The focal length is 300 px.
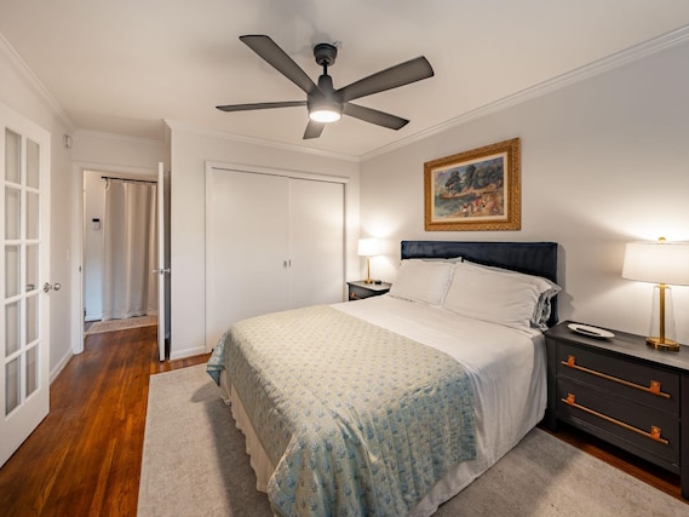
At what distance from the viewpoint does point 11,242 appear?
183cm

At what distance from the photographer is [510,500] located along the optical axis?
1543 mm

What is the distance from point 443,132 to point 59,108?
146 inches

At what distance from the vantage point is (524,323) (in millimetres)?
2155

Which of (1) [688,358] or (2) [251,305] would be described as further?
(2) [251,305]

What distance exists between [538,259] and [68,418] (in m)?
3.79

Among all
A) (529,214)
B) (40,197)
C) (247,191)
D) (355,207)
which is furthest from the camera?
(355,207)

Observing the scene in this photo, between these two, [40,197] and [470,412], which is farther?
[40,197]

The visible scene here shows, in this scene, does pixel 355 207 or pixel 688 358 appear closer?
pixel 688 358

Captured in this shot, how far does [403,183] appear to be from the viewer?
3796 mm

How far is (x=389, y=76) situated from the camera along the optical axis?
65.6 inches

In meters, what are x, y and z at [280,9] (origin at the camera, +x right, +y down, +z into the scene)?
(-0.34, -1.32, 1.60)

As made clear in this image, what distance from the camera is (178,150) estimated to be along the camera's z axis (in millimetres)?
3196

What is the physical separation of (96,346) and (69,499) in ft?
8.67

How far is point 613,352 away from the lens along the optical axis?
1772 mm

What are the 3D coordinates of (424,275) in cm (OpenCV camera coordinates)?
(80, 17, 301)

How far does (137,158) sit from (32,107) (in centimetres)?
136

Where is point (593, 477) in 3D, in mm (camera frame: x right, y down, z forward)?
(1388, 1220, 1690)

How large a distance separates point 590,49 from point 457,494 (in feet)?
9.16

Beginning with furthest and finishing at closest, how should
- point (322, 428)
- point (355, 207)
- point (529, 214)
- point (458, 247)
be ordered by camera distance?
point (355, 207)
point (458, 247)
point (529, 214)
point (322, 428)

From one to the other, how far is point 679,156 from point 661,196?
9.5 inches

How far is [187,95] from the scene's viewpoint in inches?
101

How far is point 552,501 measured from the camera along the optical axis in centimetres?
153
